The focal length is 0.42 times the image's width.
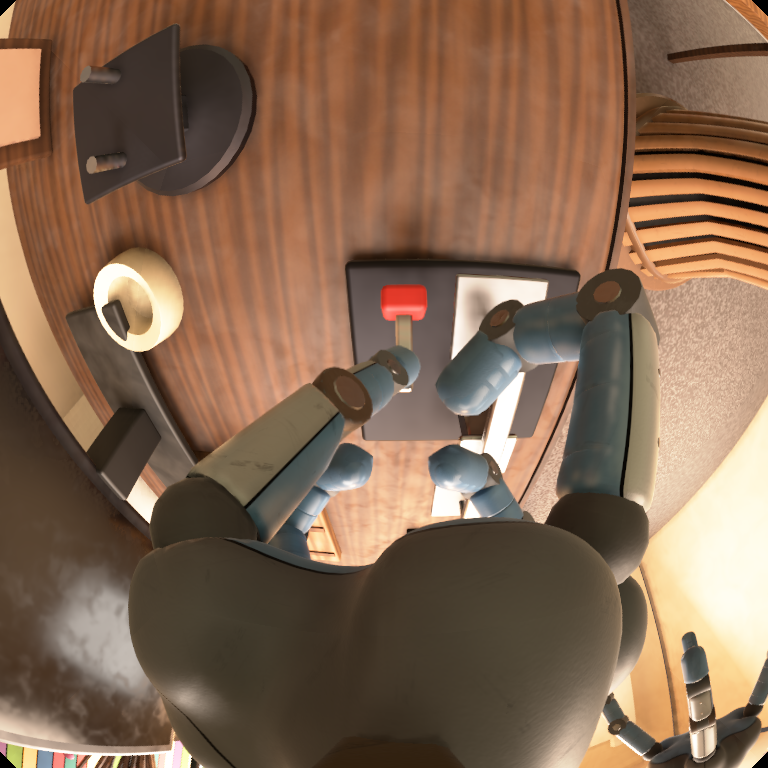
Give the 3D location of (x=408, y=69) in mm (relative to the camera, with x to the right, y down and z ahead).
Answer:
(19, -243, 162)

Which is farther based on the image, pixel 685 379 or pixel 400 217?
pixel 685 379

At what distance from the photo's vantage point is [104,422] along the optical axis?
431 mm

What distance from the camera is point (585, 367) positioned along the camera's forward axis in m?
0.066

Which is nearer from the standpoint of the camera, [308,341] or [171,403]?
[308,341]

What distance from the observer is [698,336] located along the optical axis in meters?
1.042

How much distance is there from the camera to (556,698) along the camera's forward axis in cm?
1.7

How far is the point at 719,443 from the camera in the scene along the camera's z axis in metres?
1.549

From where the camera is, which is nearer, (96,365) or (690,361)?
(96,365)

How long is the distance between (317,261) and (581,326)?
0.243 m

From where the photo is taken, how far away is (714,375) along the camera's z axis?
3.840 feet

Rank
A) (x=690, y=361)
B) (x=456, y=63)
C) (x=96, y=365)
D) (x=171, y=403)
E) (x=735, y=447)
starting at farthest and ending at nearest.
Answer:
1. (x=735, y=447)
2. (x=690, y=361)
3. (x=171, y=403)
4. (x=96, y=365)
5. (x=456, y=63)

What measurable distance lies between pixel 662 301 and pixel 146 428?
5.526 feet

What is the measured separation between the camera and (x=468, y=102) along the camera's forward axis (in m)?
0.177

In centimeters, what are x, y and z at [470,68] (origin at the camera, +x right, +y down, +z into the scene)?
(6.8, -24.7, 15.7)

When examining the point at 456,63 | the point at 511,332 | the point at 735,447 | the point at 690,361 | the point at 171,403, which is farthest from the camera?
the point at 735,447

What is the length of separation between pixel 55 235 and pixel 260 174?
1.048 ft

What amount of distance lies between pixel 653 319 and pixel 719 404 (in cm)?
251.2

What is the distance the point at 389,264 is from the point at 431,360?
0.342ft

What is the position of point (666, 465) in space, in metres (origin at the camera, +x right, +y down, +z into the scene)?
(2.095, 0.604, 1.671)

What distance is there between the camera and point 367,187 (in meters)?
0.228

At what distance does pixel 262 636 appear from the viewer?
34mm

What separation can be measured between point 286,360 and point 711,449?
10.139 feet
